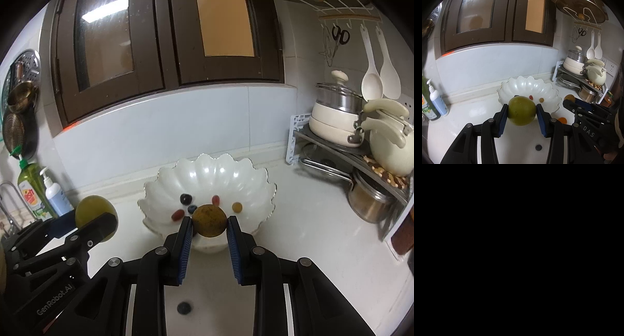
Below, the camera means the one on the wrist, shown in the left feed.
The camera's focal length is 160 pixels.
Query: Find the depth of the dark grape at (185, 198).
(a) 713 millimeters (b) 362 millimeters
Result: (b) 362 millimeters
Query: Would the brownish-yellow round fruit at (210, 220) go between two walls 50 millimeters apart?
(a) Yes (b) No
Result: (a) Yes
Query: The brownish-yellow round fruit at (210, 220) — depth?
(a) 111 millimeters (b) 62 millimeters (c) 201 millimeters (d) 34 millimeters
Result: (a) 111 millimeters
